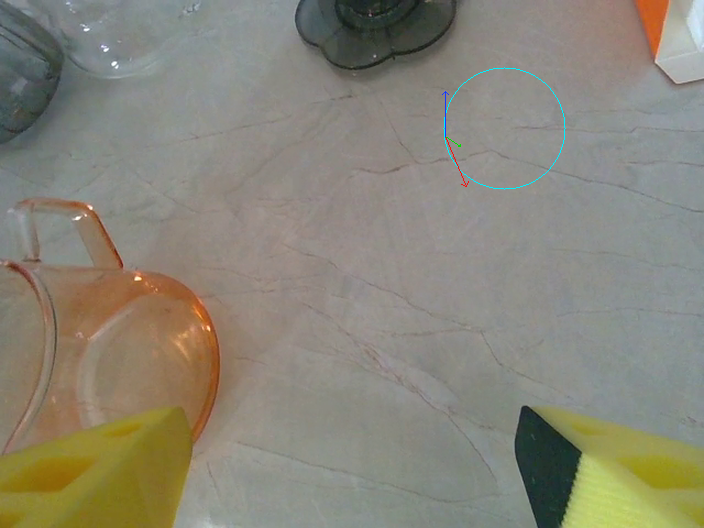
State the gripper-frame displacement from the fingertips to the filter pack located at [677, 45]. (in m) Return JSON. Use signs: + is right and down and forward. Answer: {"right_m": 0.141, "down_m": -0.076, "forward_m": 0.142}
